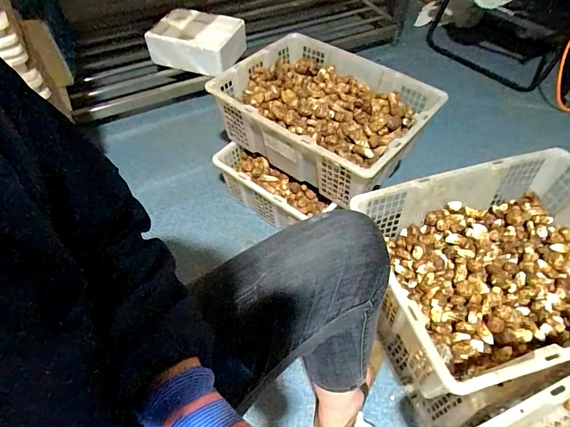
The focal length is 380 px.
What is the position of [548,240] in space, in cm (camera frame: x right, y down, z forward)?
(54.5, 5.6, 78.2)

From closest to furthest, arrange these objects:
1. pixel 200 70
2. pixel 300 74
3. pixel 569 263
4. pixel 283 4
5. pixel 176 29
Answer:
pixel 569 263, pixel 300 74, pixel 200 70, pixel 176 29, pixel 283 4

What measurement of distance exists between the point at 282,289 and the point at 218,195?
768 millimetres

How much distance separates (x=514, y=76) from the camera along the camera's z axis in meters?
1.47

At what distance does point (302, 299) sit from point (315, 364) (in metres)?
0.19

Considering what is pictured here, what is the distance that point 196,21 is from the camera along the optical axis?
1.55 metres

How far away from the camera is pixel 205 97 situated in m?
1.40

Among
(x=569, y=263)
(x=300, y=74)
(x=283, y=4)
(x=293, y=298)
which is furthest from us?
(x=283, y=4)

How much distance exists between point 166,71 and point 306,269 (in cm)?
131.1

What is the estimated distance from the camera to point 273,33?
165.0 cm

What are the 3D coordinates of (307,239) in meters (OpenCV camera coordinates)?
(0.029, 0.033, 0.471)

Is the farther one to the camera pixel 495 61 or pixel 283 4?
pixel 283 4

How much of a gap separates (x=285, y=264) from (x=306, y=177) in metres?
0.51

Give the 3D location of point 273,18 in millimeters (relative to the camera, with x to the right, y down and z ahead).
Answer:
(-60, -1004, 1947)

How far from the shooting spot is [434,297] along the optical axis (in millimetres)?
691

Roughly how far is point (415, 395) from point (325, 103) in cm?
69.5

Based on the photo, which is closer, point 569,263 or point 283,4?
point 569,263

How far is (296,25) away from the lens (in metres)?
1.88

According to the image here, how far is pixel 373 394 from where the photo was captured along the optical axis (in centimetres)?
80.3

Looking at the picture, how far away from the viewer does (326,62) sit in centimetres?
109.5

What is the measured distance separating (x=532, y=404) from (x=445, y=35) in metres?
1.68

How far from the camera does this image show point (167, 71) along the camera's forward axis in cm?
149.1

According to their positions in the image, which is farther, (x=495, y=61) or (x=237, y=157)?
(x=495, y=61)
